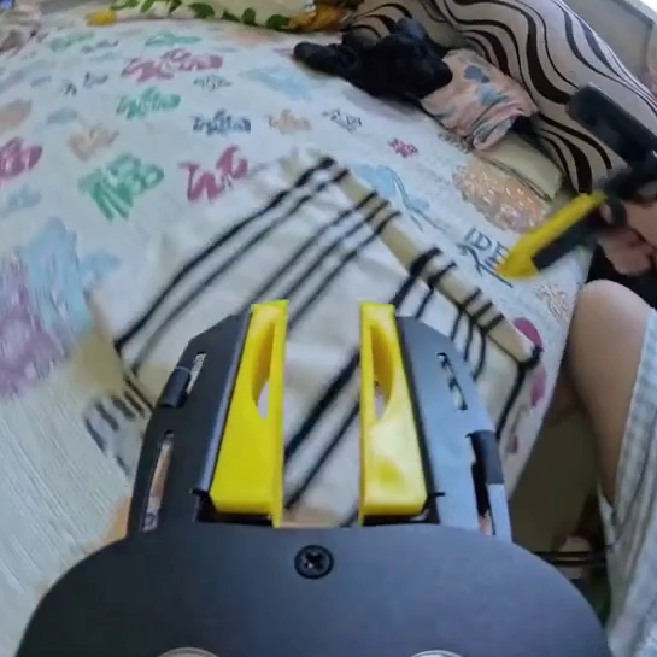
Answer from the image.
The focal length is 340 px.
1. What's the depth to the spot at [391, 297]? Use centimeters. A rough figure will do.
35 cm
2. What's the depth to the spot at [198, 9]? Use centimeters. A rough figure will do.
80 cm
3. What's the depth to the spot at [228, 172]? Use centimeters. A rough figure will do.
41 cm
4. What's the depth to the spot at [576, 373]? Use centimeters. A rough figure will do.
43 cm
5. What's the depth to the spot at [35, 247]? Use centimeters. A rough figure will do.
30 cm
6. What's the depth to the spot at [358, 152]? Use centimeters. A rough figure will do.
51 cm
